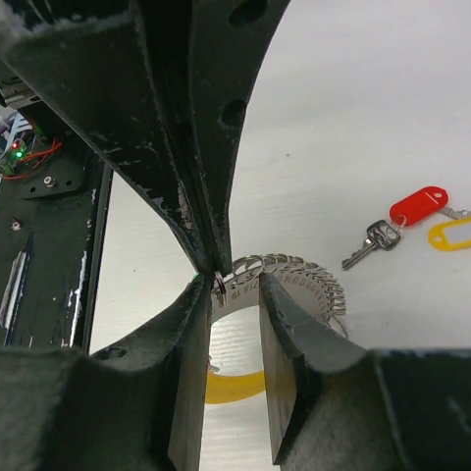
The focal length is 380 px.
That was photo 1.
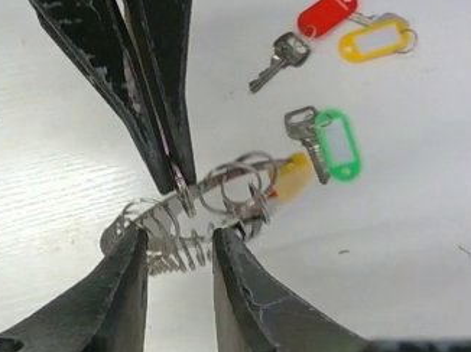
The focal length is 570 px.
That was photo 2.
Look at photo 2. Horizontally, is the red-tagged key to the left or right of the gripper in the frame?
right
